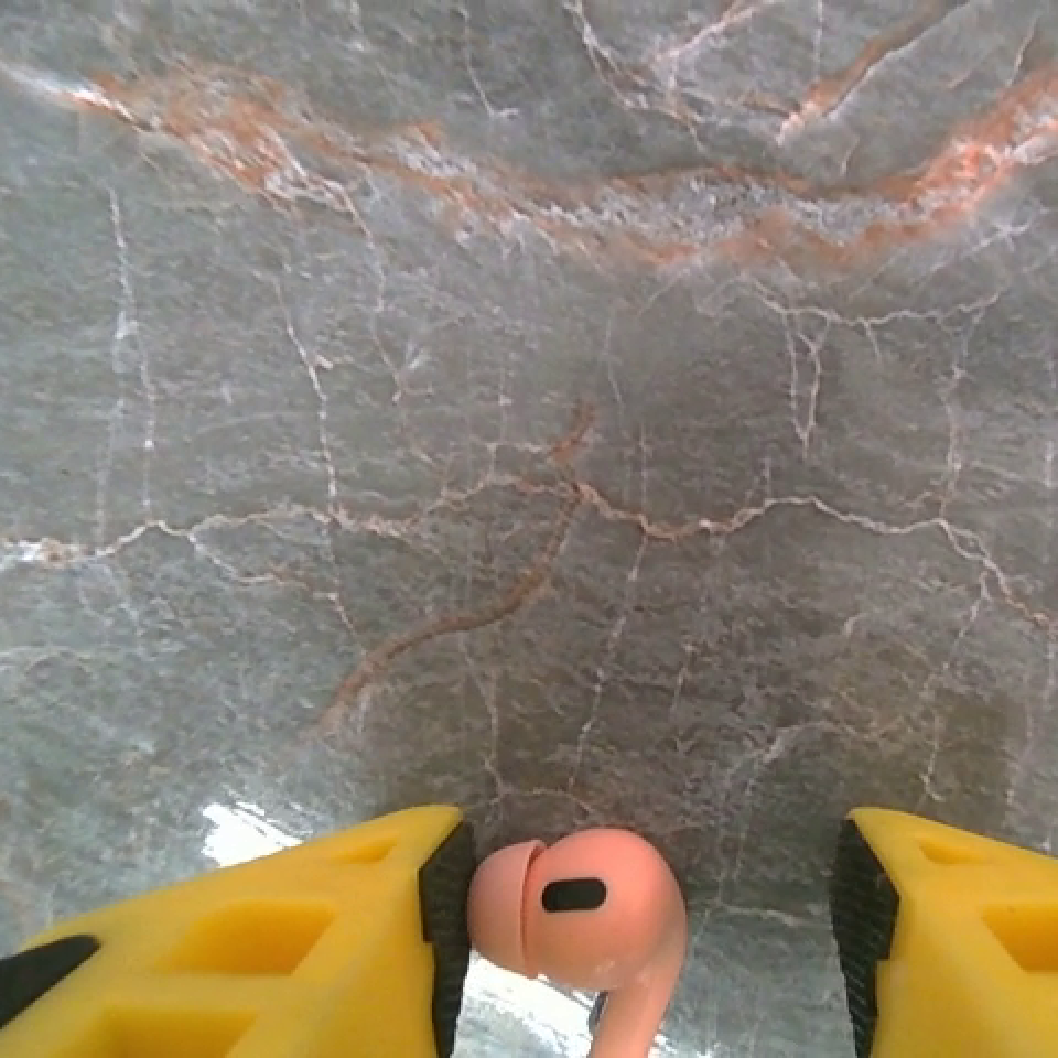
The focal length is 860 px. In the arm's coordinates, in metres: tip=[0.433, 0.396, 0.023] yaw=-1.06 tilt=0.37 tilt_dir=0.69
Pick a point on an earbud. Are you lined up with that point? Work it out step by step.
Earbud: at (583, 913)
Where the gripper would land: (655, 845)
Error right in the image ~ -0.006 m
Error up in the image ~ -0.001 m
Image right, in the arm's axes = (cos(yaw), sin(yaw)) = (cos(-1.06), sin(-1.06)) = (0.489, -0.872)
Image up, in the arm's axes = (-sin(yaw), cos(yaw)) = (0.872, 0.489)
Move = error right * image right + error up * image up = -0.006 * (0.489, -0.872) + (-0.001) * (0.872, 0.489) = (-0.004, 0.005) m
Target = tip + move = (0.433, 0.396) + (-0.004, 0.005) = (0.429, 0.401) m
Length of the move = sqrt((-0.004)**2 + 0.005**2) = 0.006 m
Lined up (within 0.02 m)? 0.006 < 0.02, so yes
